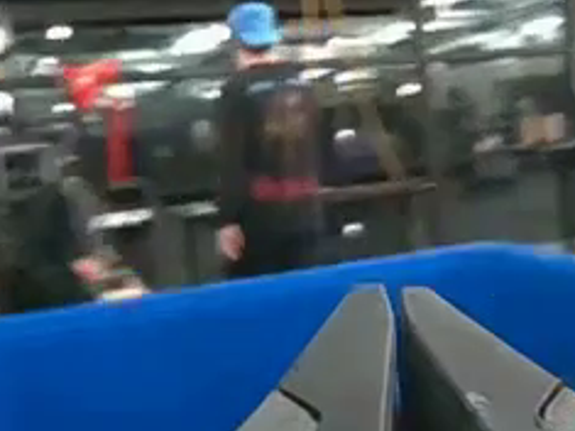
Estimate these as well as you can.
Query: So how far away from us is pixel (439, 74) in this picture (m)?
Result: 5.592 m, roughly.
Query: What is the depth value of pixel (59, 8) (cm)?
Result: The camera is 515.6 cm from pixel (59, 8).
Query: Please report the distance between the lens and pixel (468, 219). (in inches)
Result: The camera is 221.6 in from pixel (468, 219).
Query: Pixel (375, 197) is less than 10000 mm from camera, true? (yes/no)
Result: yes
